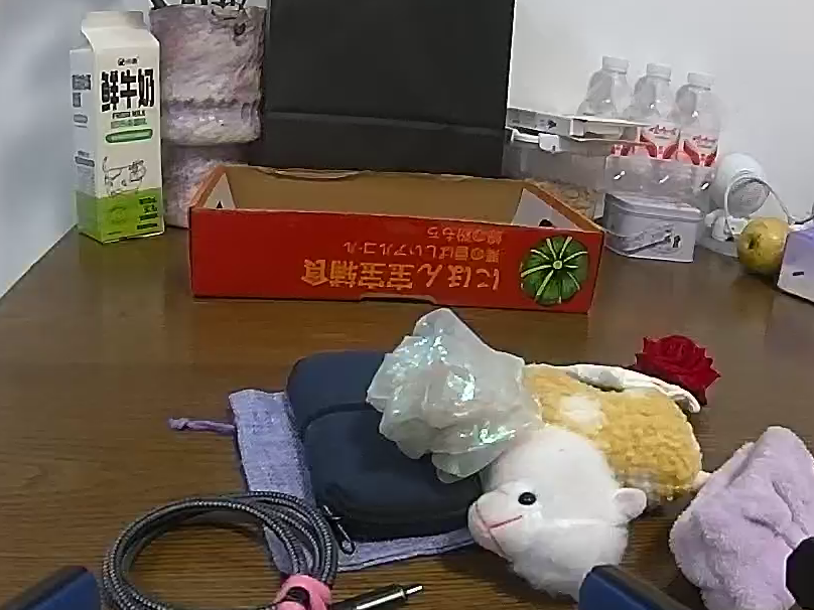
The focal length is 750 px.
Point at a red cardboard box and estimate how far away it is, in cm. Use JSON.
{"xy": [447, 241], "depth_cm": 55.0}
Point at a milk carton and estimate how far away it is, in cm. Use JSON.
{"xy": [118, 58], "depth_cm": 64.0}
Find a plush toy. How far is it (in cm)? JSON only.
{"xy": [554, 508], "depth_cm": 26.0}
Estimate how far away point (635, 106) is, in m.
0.831
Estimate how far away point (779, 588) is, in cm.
23.9
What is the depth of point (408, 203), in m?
0.755
